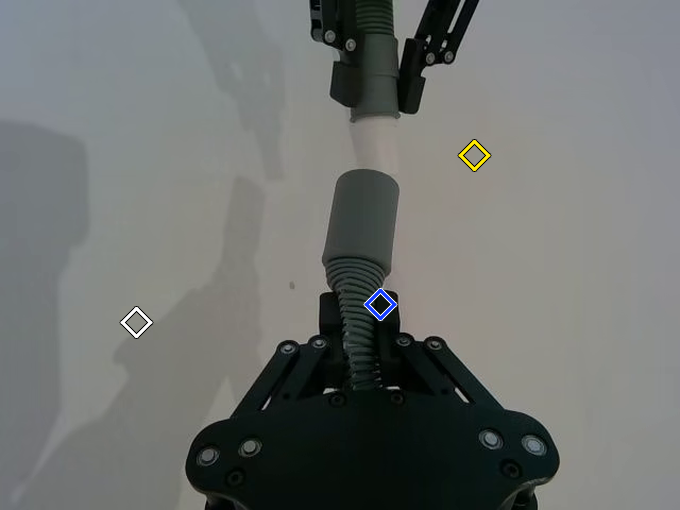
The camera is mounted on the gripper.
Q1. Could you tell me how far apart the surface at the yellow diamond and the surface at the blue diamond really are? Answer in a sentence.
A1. That's roughly 32.6 cm.

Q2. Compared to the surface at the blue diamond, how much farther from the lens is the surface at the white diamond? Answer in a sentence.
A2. It's 3.0 cm farther away.

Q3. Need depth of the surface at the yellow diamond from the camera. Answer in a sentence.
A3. The depth is 43.6 cm.

